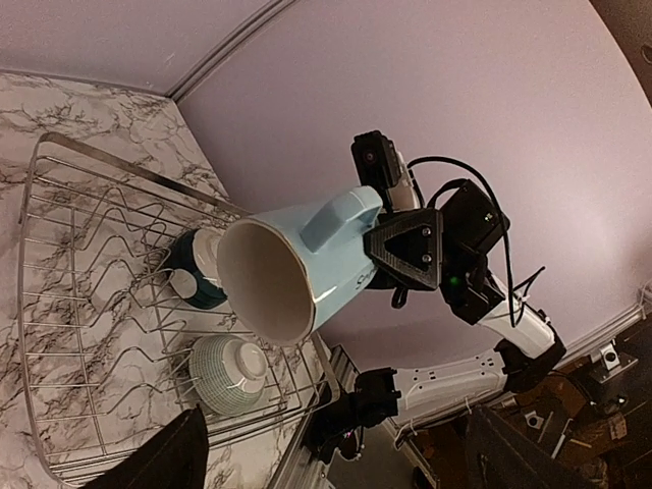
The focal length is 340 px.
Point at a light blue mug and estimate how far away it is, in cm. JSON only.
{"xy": [292, 264], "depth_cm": 19.3}
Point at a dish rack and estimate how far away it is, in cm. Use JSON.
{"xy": [107, 333], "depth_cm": 32.2}
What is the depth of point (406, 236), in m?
0.258
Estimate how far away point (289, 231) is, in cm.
18.4
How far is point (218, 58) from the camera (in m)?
0.678
